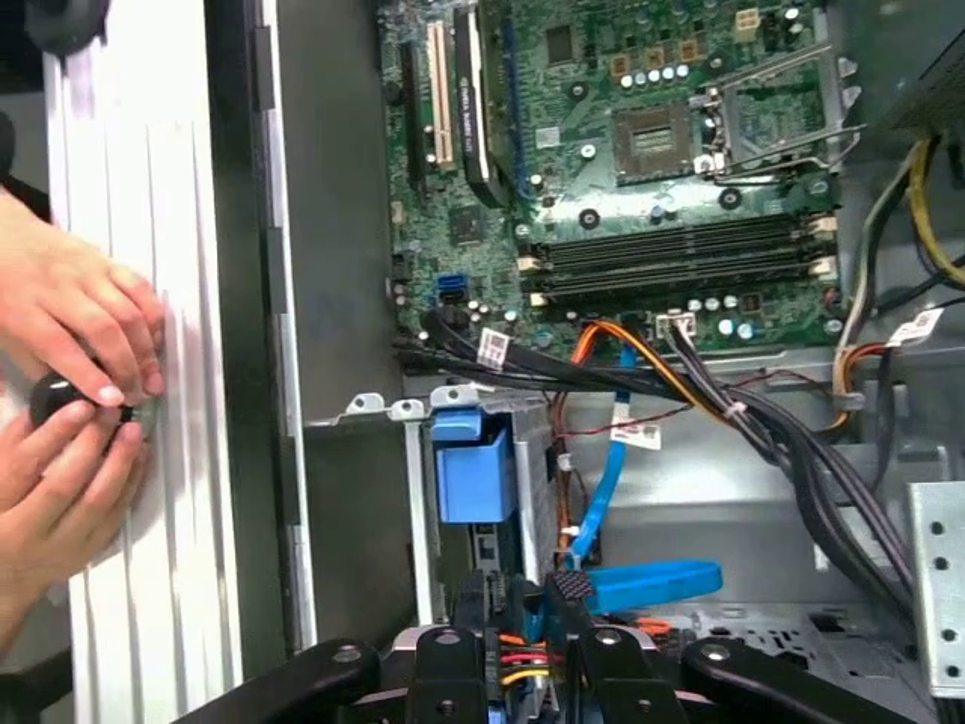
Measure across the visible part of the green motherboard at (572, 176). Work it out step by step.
True size ≈ 24.6 cm
Endpoints: (390, 179), (832, 172)
Size in pixels = √((832 − 390)² + (179 − 172)²) = 442 px
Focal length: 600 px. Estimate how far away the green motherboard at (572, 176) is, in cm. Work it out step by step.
Distance from the camera = focal length × true size ÷ size in pixels = 600 × 24.6 ÷ 442 = 33.4 cm
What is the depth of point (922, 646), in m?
0.17
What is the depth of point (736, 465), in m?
0.33
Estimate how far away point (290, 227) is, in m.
0.22
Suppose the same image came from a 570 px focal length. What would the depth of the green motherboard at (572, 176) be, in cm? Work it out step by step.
Distance from the camera = focal length × true size ÷ size in pixels = 570 × 24.6 ÷ 442 = 31.7 cm
